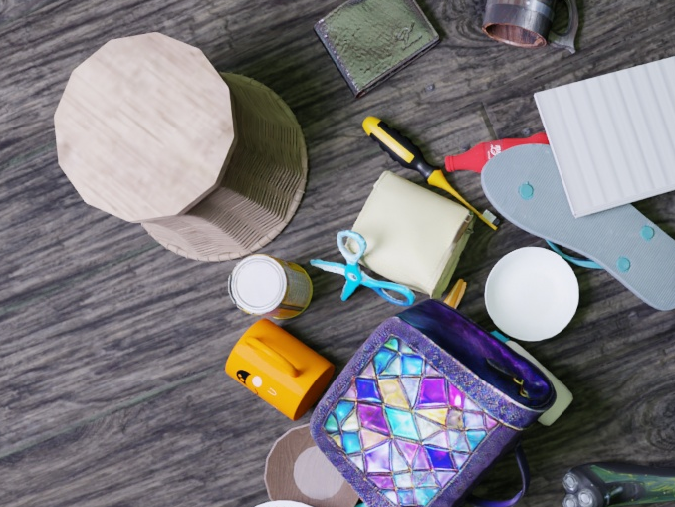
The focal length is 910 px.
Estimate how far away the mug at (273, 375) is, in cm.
101.7
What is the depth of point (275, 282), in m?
0.991
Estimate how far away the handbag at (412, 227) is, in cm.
102.1
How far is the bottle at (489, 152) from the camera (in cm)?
102.9
